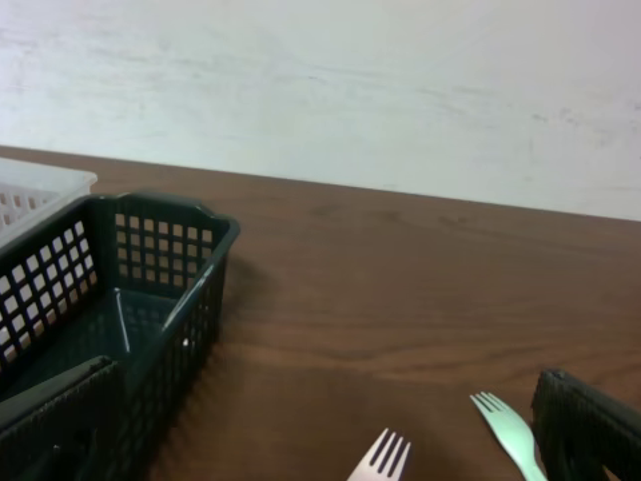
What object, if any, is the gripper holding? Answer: The gripper is not holding anything.
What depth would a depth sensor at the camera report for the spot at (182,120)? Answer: The depth is 565 millimeters.
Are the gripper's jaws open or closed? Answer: Wide open
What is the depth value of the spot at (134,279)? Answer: Roughly 365 millimeters.
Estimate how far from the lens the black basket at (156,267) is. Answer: Close to 355 millimeters.
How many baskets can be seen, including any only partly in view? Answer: There are two baskets in view.
